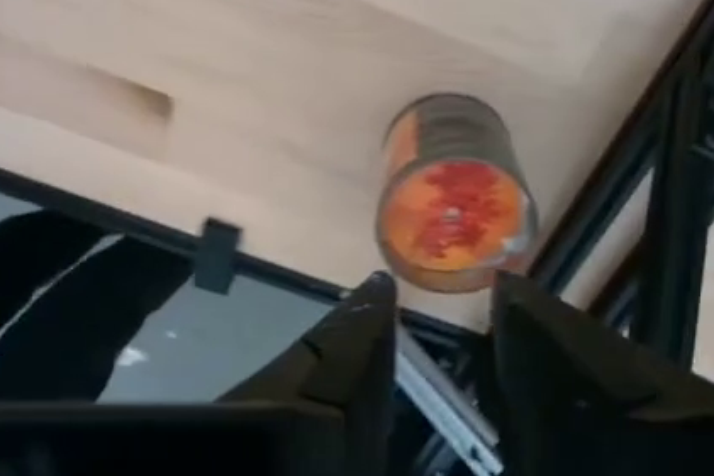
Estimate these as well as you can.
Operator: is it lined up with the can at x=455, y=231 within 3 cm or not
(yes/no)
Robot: no
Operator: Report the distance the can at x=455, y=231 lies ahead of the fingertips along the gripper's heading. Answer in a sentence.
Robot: The axial distance from the jaws to the can at x=455, y=231 is 16.1 cm.
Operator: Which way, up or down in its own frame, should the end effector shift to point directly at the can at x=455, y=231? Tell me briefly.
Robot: It's down in the gripper's frame.
